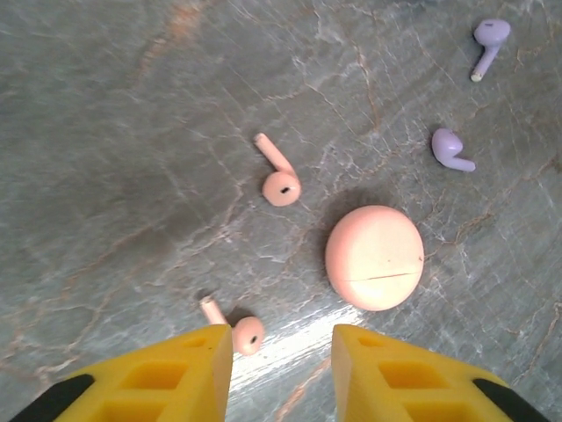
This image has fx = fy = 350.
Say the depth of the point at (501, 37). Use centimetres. 18.3 cm
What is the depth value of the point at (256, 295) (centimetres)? 15.9 cm
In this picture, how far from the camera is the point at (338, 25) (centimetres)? 16.6 cm
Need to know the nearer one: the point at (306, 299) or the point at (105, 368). The point at (105, 368)
